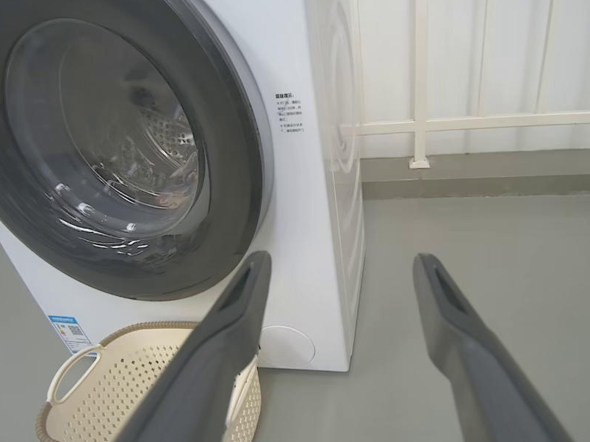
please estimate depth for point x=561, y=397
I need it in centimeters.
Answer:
52.6 cm
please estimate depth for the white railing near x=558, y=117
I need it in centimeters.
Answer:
107.8 cm
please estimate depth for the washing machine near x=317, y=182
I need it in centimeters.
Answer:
45.5 cm
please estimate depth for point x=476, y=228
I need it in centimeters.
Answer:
99.3 cm
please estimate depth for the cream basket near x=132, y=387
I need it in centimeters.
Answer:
65.8 cm
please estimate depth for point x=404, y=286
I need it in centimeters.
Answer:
81.3 cm
